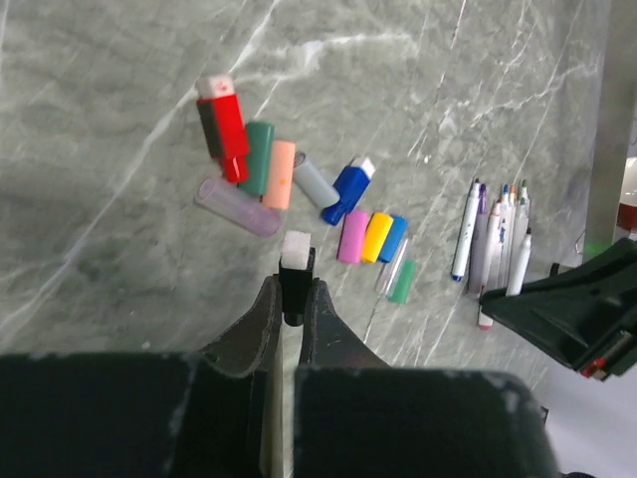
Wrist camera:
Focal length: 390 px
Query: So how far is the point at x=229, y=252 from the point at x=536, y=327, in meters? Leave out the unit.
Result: 0.263
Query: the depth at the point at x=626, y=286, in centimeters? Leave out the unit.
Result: 27.4
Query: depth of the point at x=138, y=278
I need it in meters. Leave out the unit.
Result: 0.149
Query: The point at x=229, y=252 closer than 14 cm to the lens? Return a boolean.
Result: False
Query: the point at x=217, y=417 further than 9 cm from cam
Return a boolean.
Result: False
